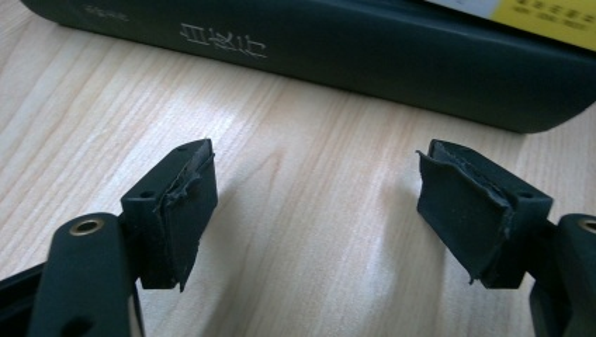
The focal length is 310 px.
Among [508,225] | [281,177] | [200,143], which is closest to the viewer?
[508,225]

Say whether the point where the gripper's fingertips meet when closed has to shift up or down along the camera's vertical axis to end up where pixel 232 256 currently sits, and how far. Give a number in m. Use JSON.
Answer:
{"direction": "down", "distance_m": 0.032}

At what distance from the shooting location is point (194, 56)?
13.1 centimetres

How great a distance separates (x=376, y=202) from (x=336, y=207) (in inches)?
0.54

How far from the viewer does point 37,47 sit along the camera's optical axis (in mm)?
133

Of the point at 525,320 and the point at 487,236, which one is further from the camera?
the point at 525,320

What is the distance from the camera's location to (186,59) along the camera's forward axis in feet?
0.43

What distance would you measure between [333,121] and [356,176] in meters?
0.02

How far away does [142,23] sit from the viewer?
11.5 centimetres

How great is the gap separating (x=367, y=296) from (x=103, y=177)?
0.320 feet

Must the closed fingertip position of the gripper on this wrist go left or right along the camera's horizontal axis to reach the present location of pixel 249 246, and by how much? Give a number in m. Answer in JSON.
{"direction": "left", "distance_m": 0.020}

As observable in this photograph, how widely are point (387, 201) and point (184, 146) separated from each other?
0.07m

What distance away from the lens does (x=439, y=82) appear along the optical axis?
100mm

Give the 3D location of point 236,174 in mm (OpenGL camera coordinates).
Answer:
(-22, -2, -108)

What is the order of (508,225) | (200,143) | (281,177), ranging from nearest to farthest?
(508,225) → (200,143) → (281,177)

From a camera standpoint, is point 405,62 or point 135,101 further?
point 135,101

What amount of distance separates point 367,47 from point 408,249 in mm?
66

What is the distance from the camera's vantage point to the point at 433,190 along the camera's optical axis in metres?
0.09

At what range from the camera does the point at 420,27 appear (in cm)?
8.9

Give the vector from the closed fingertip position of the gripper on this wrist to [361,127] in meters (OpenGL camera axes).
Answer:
(0.020, 0.011, -0.009)

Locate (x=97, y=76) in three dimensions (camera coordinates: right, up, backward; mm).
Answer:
(-84, 39, -126)

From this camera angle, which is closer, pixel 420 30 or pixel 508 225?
pixel 508 225

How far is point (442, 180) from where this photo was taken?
0.08 m

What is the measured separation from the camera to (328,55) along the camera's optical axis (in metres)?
0.10

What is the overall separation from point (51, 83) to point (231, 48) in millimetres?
78

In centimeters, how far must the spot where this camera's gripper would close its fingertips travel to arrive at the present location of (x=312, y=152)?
0.4

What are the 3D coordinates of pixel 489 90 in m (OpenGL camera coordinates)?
(0.061, 0.025, -0.097)
